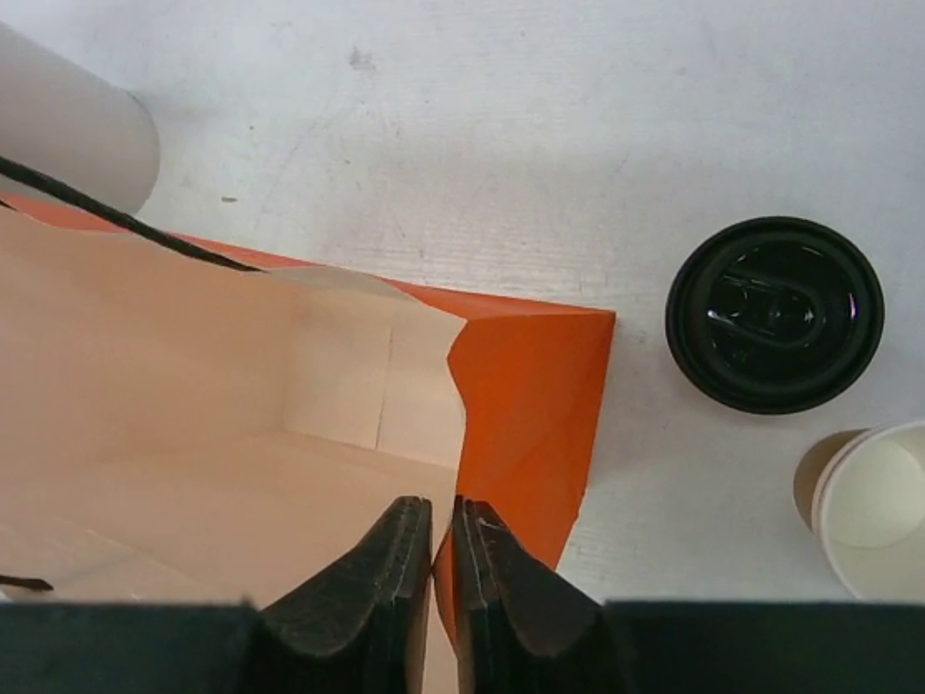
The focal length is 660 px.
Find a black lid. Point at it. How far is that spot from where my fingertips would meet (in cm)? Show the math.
Where the fingertips would meet: pixel (429, 479), depth ≈ 14.9 cm
Black lid: pixel (776, 300), depth ≈ 28.0 cm
Ahead = object depth - fingertip depth = 28.0 - 14.9 = 13.1 cm
Right of the fingertips ≈ 14.6 cm
Down from the fingertips ≈ -6.0 cm
Straight-line distance = √(ahead² + right² + down²) = √(13.1² + 14.6² + (-6.0)²) = 20.5 cm
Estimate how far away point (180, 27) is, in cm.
46.0
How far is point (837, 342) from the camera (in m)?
0.273
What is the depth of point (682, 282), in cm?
29.8
